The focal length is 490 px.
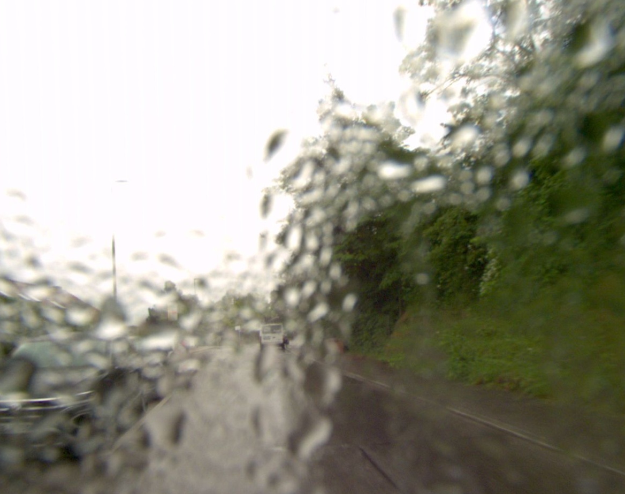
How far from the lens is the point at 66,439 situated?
5052 millimetres

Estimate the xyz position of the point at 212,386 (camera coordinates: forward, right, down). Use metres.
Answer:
(13.66, -2.95, 4.09)

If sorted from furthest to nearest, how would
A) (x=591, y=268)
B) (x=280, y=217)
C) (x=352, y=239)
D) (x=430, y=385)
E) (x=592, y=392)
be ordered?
1. (x=280, y=217)
2. (x=352, y=239)
3. (x=430, y=385)
4. (x=591, y=268)
5. (x=592, y=392)

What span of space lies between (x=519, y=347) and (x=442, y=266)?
12.3ft

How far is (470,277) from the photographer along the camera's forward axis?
12.4 meters

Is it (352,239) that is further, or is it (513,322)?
(352,239)

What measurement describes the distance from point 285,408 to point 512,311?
5312 mm

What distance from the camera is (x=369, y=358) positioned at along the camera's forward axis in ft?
65.8

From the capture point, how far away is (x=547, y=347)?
883 centimetres

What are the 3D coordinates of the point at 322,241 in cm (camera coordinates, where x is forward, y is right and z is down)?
(2194, 39, -16)

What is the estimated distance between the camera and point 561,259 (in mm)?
9201

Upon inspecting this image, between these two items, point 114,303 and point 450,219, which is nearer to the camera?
point 450,219

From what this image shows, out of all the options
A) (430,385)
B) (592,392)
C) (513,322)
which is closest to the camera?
(592,392)

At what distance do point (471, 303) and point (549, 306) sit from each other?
398 cm

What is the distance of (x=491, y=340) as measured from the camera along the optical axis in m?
11.0

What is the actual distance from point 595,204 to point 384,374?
8146mm

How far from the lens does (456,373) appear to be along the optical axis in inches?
440

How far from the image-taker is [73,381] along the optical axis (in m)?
5.99

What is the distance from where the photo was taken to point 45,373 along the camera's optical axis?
23.7 ft

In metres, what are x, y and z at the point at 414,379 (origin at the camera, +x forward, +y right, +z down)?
(12.89, 2.72, 3.57)

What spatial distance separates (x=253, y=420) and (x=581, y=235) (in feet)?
21.4

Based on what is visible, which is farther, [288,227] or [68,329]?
[288,227]

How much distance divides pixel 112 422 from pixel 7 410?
151cm
